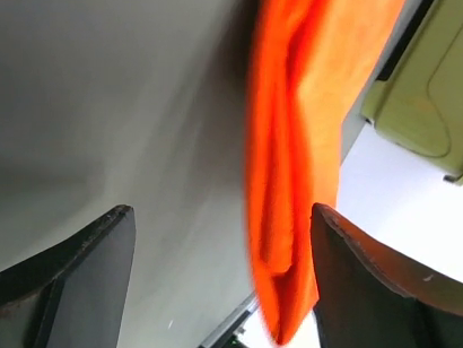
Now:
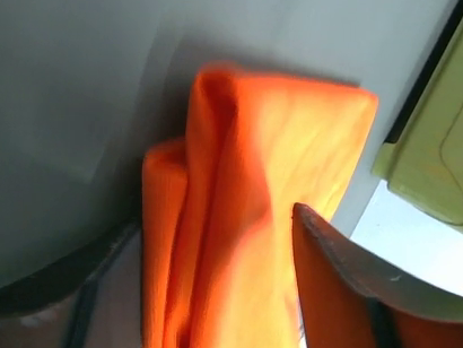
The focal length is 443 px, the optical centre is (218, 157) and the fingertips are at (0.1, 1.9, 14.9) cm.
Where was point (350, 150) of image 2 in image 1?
[383, 27]
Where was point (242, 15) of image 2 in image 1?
out of view
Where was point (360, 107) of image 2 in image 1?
out of view
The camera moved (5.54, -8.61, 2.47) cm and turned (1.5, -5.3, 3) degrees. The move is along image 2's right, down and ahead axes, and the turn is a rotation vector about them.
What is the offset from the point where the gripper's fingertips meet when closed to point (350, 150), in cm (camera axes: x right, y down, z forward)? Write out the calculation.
Same point in image 1: (383, 27)
Lens distortion: small
Without the rotation = (383, 27) rotated by (-1.5, 5.3, -3) degrees = (423, 25)
Parallax in y = 25 − 150 = -125 px
Pixels from centre = 25 − 157 = -132 px
Depth = (focal length × move down − pixels from centre × move ahead) / parallax = (443 × (-8.61) − (-132) × 2.47) / (-125) = (-3814.23 − (-326.04)) / (-125) = -3488.19 / (-125) = 27.9 cm
Right of the camera = (x − centre x) × depth / focal length = (350 − 218) × 27.9 / 443 = 8.3 cm
Down from the camera = (y − centre y) × depth / focal length = (150 − 157) × 27.9 / 443 = -0.4 cm
From the fingertips = (right, down, depth) − fingertips = (8.3, -0.4, 27.9) − (0.1, 1.9, 14.9) = (8.2, -2.3, 13.0) cm
Between the fingers? no
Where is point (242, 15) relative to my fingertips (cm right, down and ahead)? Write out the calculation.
Same point in image 1: out of view, so can't triangulate
Depth ≈ 14.3 cm
Right of the camera = (x − centre x) × depth / focal length = (242 − 218) × 14.3 / 443 = 0.8 cm
Down from the camera = (y − centre y) × depth / focal length = (15 − 157) × 14.3 / 443 = -4.6 cm
From the fingertips = (right, down, depth) − fingertips = (0.8, -4.6, 14.3) − (0.1, 1.9, 14.9) = (0.7, -6.5, -0.6) cm
Between the fingers? no
